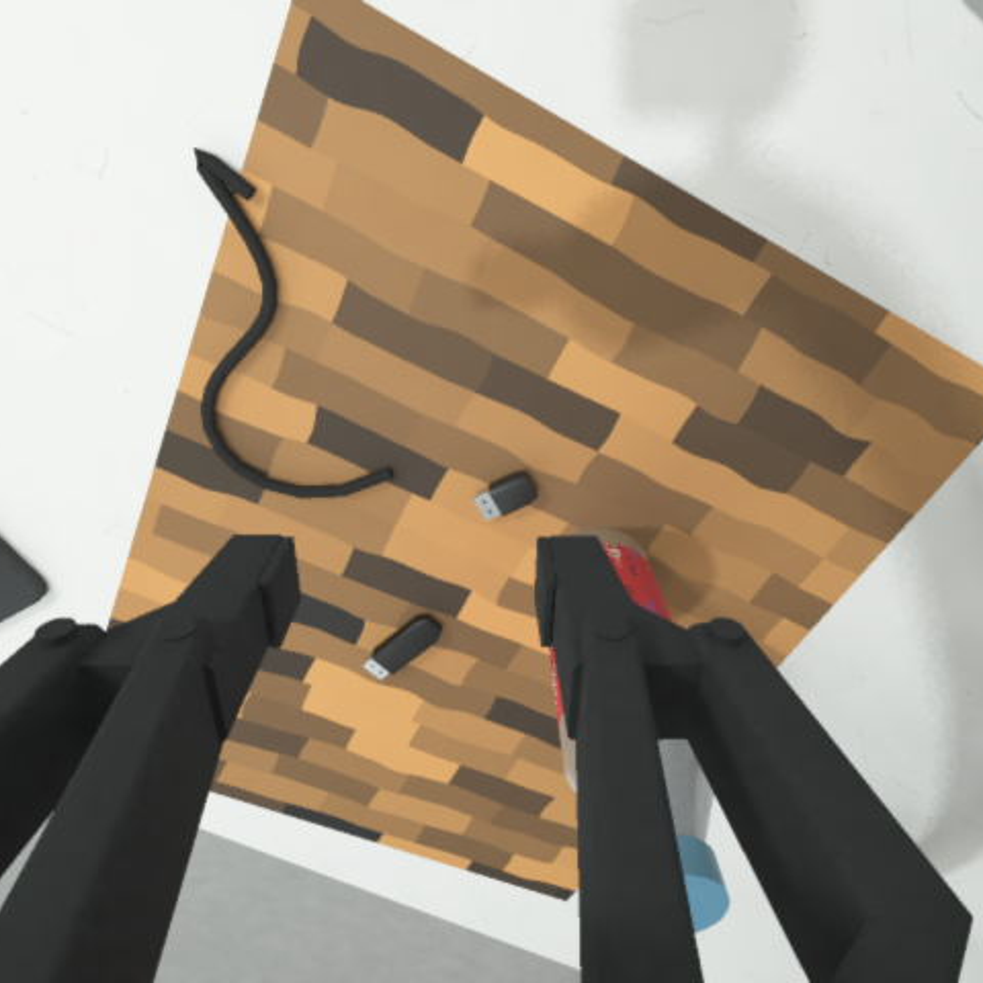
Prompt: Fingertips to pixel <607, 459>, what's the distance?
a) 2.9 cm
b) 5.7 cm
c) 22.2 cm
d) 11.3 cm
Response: c

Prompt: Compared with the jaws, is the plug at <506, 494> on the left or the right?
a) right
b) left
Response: a

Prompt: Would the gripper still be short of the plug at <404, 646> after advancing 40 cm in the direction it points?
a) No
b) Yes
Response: a

